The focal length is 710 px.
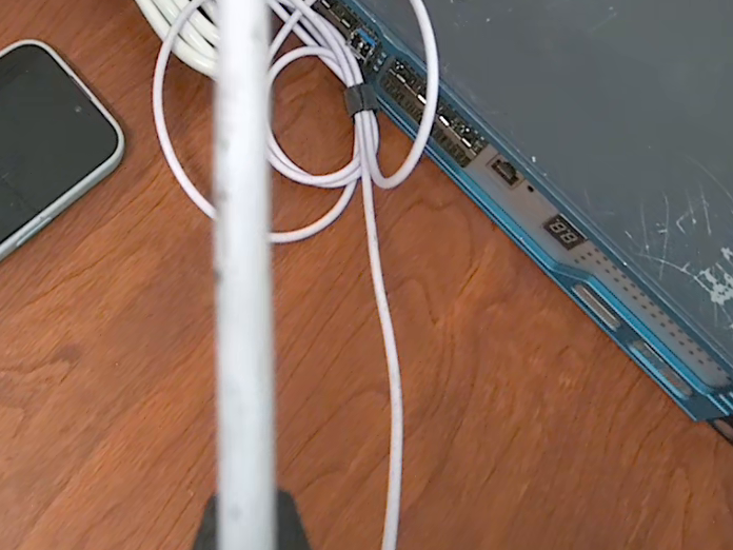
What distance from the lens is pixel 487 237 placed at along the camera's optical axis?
1.207ft

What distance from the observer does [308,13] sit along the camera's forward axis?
327 mm

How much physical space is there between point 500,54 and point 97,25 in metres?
0.202

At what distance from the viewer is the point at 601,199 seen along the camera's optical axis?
1.120 ft

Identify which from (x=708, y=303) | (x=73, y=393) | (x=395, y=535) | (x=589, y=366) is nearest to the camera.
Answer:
(x=73, y=393)

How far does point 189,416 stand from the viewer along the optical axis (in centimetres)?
29.4

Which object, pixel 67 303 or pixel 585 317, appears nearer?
pixel 67 303

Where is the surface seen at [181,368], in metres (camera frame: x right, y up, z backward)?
(-0.079, -0.035, -0.298)

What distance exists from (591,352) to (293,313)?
14.6 cm

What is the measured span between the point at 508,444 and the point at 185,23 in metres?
0.228

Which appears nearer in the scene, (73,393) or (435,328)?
(73,393)

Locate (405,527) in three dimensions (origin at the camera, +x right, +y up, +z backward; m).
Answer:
(0.012, -0.092, -0.314)

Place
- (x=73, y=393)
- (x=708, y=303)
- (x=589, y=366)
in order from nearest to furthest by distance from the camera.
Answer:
(x=73, y=393) < (x=708, y=303) < (x=589, y=366)

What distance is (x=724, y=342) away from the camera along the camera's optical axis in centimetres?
33.8

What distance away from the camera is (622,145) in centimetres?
35.5

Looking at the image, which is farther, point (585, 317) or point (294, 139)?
point (585, 317)

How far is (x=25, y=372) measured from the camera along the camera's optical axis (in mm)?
276

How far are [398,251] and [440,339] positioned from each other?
1.64 inches

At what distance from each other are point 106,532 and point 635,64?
0.320 meters

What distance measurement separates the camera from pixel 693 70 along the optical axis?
389 millimetres

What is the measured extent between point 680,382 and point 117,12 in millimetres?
316

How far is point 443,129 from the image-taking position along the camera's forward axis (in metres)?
0.354

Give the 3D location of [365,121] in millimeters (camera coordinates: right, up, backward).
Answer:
(-2, 71, -344)
